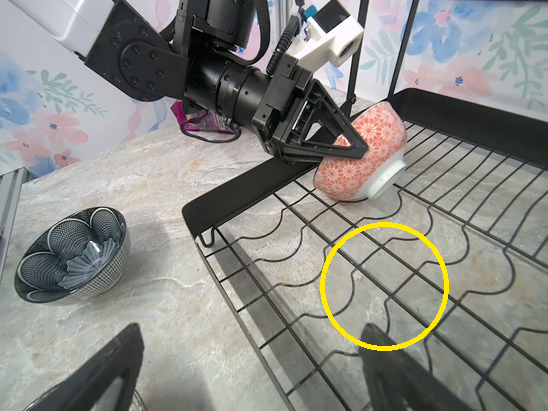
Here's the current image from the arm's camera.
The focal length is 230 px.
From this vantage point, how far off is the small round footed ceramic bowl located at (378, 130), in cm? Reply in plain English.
Around 24.7 centimeters.

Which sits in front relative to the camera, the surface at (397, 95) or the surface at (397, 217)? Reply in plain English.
It looks like the surface at (397, 217) is nearer.

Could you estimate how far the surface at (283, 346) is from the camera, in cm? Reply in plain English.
It's about 21.6 centimeters away.

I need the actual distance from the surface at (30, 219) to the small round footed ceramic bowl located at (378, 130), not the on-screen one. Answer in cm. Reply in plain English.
About 54.0 centimeters apart.

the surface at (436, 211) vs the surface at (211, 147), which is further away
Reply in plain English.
The more distant is the surface at (211, 147).

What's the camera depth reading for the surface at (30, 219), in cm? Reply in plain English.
It's about 35.4 centimeters away.

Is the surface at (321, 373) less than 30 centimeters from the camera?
yes

